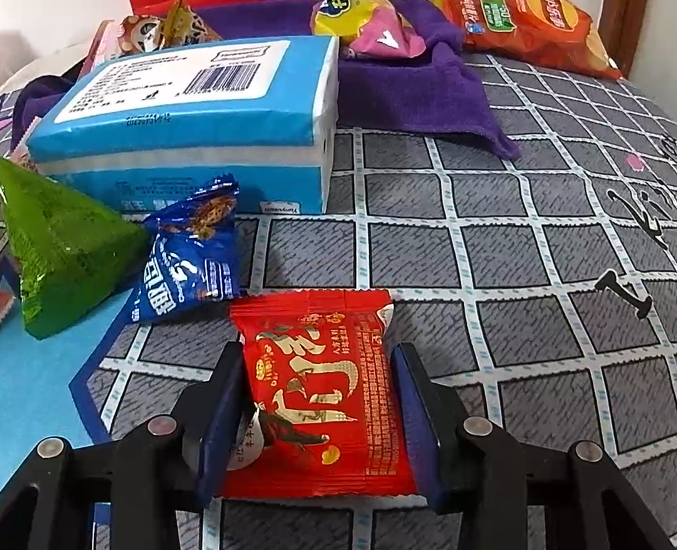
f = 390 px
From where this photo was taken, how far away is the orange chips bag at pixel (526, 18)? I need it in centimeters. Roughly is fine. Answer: Around 28 cm
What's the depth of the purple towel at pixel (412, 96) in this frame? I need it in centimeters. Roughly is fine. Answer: Around 20 cm
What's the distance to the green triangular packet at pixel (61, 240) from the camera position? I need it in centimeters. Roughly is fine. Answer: Around 13 cm
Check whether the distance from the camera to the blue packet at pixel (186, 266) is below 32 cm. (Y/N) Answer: Y
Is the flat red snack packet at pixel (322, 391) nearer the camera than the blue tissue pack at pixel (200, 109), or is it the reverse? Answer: The flat red snack packet
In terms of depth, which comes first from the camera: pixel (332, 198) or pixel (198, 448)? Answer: Pixel (198, 448)
